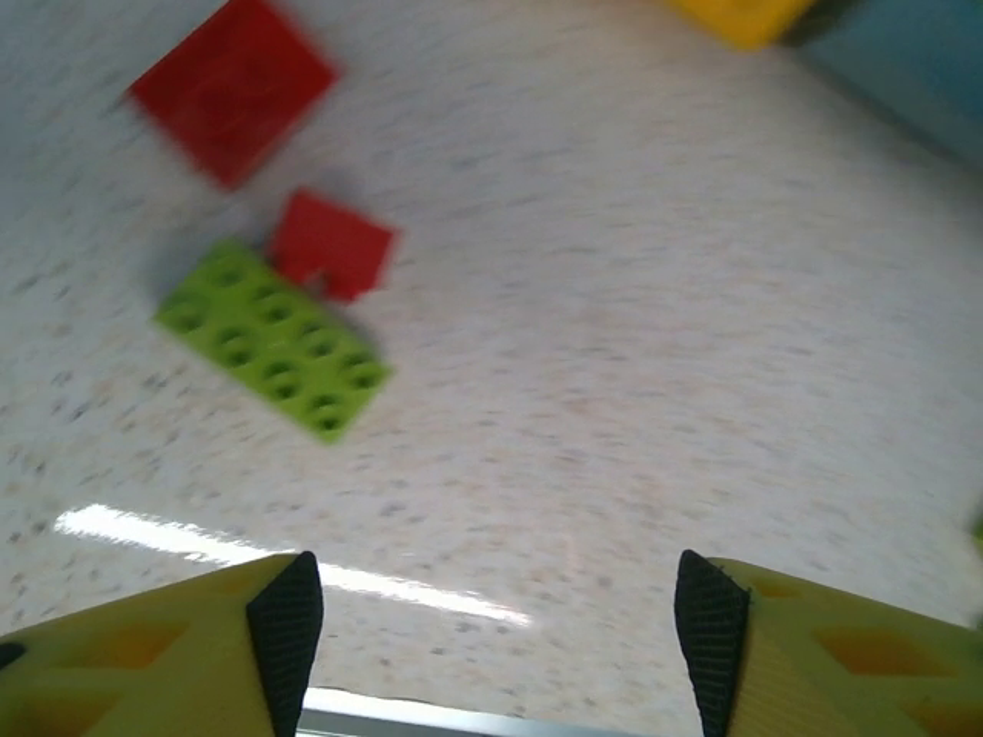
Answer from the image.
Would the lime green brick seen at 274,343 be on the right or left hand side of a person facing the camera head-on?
Right

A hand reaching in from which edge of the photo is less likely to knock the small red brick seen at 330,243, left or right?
Right

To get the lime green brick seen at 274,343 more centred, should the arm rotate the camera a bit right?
No

